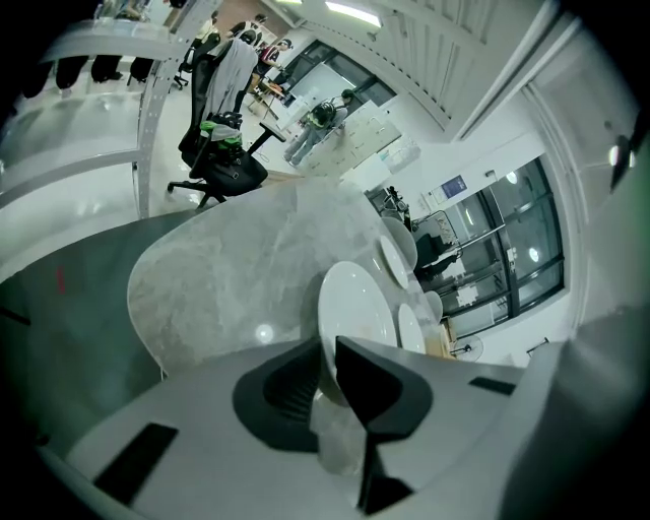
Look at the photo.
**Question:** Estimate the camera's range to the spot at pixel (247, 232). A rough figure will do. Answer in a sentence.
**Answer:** The distance between the lens and the spot at pixel (247, 232) is 105 millimetres.

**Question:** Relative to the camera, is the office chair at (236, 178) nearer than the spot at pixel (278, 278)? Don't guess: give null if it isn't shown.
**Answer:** No

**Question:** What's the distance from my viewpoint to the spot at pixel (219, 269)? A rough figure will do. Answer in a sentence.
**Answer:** The depth of the spot at pixel (219, 269) is 81 millimetres.

